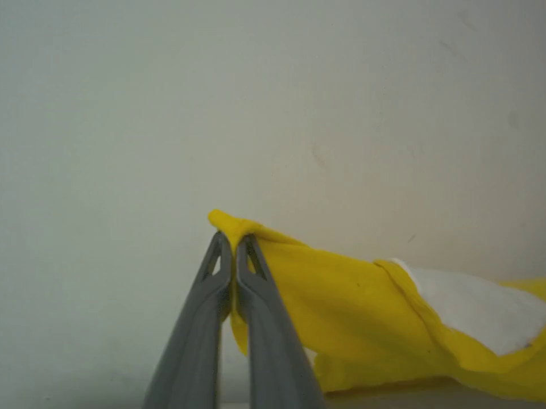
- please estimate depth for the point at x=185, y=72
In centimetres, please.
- Somewhere near 24.9 cm.
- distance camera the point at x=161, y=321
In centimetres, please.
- The point at x=161, y=321 sits about 37.2 cm away.
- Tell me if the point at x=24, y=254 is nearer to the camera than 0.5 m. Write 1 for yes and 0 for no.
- 1
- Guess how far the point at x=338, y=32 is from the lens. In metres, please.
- Looks like 0.250 m.
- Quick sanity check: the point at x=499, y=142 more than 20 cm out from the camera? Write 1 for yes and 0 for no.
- 1
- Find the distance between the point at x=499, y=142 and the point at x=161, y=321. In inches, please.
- The distance is about 17.7 in.
